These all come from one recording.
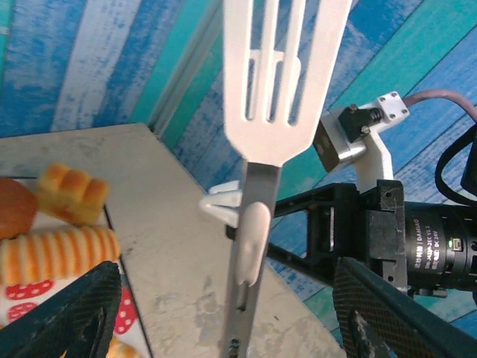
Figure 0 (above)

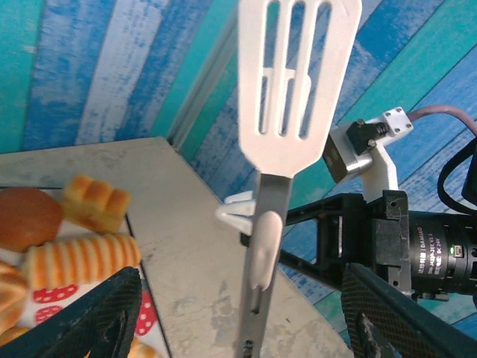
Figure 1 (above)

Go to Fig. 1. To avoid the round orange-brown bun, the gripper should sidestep right.
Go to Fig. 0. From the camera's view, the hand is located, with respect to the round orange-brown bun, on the right.
